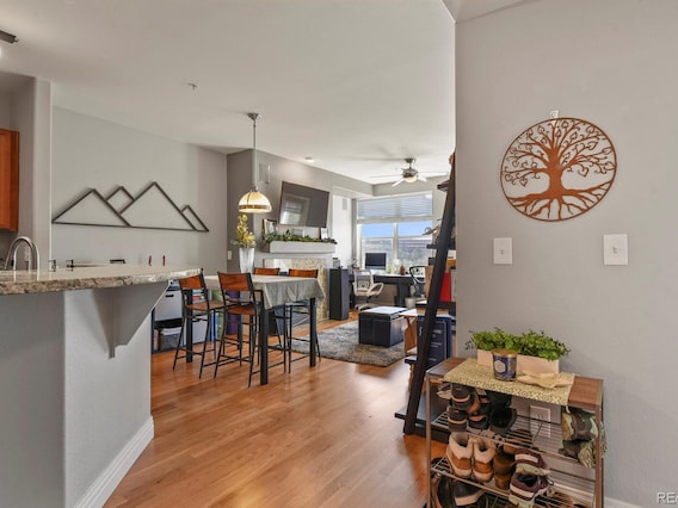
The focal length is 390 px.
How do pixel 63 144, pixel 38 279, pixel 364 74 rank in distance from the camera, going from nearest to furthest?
pixel 38 279 < pixel 364 74 < pixel 63 144

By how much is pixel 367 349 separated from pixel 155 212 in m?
3.04

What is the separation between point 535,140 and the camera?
1.75 m

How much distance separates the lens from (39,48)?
8.88 ft

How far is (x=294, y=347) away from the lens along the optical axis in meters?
4.56

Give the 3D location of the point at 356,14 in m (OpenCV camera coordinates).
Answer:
(0.11, -1.43, 2.31)

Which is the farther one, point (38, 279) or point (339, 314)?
point (339, 314)

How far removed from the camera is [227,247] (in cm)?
561

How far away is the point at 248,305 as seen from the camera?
3531 millimetres

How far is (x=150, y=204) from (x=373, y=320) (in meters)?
3.02

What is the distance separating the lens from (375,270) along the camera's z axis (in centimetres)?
807

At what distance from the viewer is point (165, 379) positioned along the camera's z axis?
11.2 feet

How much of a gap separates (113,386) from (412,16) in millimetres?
2588

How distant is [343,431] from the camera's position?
243cm

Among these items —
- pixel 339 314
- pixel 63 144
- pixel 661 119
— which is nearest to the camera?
pixel 661 119

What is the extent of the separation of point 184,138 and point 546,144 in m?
4.40

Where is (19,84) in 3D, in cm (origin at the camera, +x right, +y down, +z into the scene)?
(-262, -140, 327)

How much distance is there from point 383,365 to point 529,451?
2444 mm

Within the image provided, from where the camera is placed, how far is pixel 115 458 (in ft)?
6.15

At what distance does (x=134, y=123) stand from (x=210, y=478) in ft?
12.7

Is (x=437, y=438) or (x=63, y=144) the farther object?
(x=63, y=144)

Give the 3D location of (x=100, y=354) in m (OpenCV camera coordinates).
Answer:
(-1.02, 0.43, 1.70)

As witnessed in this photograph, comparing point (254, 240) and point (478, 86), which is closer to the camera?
point (478, 86)
